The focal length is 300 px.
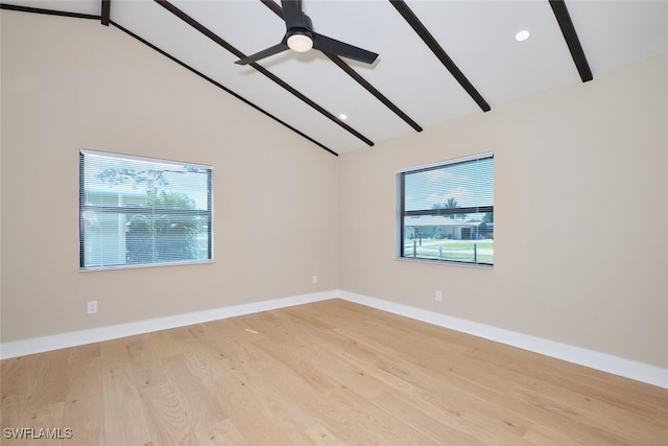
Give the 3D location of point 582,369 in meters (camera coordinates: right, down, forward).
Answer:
(2.06, 1.21, 2.51)

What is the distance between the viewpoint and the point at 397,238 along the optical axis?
13.7ft

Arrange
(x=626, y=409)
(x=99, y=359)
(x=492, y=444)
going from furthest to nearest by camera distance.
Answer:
(x=99, y=359) > (x=626, y=409) > (x=492, y=444)

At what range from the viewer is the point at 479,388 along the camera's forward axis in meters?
2.22

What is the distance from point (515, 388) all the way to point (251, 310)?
308 centimetres

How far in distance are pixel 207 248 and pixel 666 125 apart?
447cm

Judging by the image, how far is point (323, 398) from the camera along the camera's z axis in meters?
2.09

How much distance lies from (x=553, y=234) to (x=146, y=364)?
3.78 meters

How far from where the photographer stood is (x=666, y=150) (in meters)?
2.22

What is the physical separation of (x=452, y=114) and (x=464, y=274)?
1799 millimetres

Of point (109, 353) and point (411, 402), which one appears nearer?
point (411, 402)

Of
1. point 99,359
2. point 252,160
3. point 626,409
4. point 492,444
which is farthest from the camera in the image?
point 252,160

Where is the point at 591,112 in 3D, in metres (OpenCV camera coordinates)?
(2.17, -0.93, 2.55)

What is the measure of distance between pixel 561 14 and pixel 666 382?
273cm

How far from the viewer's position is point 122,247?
3.28 metres

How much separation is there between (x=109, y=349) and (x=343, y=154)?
388cm

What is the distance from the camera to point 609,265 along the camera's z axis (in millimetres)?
2473

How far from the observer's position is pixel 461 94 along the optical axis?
121 inches

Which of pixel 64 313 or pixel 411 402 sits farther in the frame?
pixel 64 313

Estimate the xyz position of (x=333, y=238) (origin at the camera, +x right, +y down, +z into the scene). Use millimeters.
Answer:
(-9, 258, 5004)

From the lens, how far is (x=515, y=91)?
9.45 ft

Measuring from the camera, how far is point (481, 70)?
9.00ft

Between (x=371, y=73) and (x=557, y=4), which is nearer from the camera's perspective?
(x=557, y=4)
